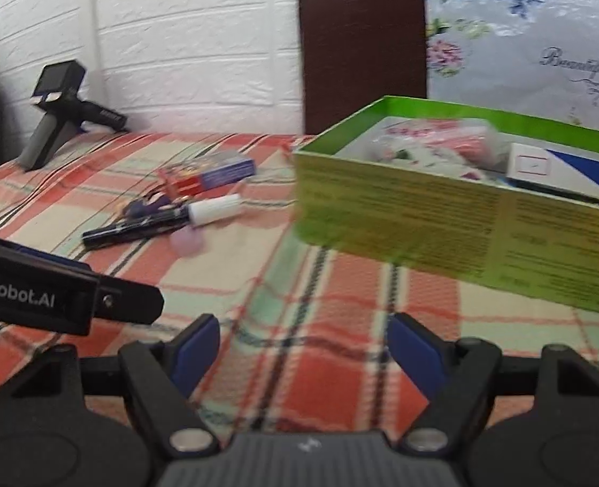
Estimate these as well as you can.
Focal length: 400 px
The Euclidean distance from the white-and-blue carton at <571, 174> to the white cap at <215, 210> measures 30 cm.
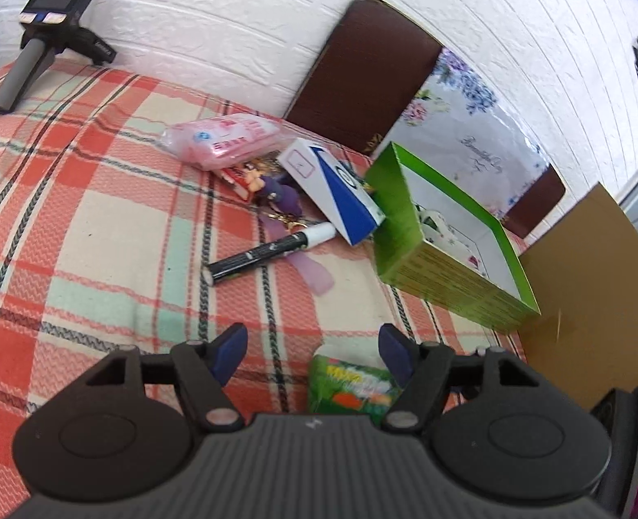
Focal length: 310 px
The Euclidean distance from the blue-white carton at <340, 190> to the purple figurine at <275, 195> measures 6 cm.
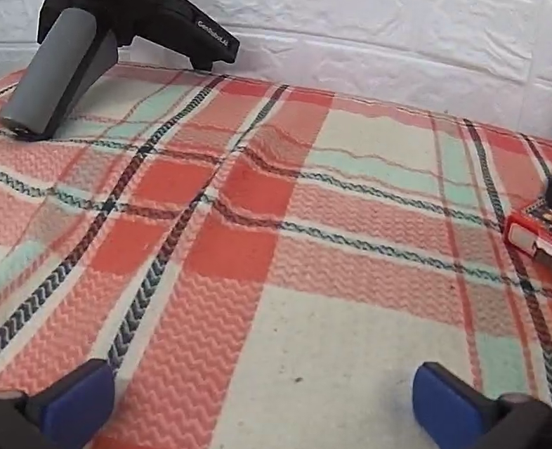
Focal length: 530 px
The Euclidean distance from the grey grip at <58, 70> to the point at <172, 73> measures 13 cm.
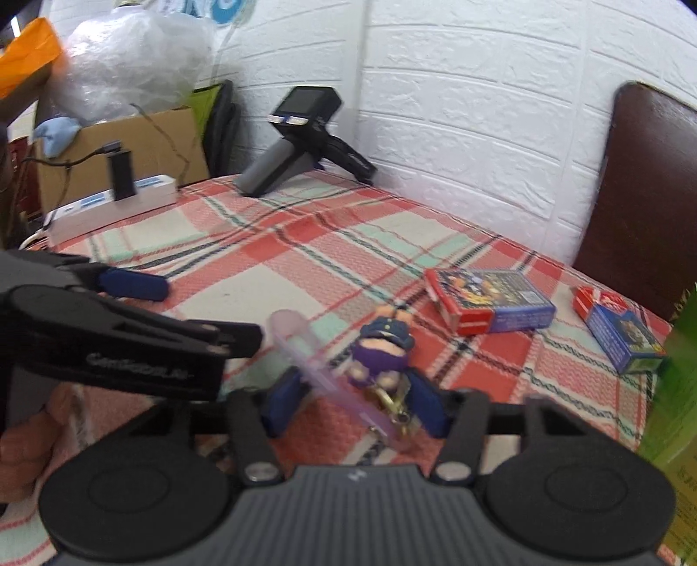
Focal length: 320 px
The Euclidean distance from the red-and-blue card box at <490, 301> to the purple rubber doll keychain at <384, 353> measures 11 cm.
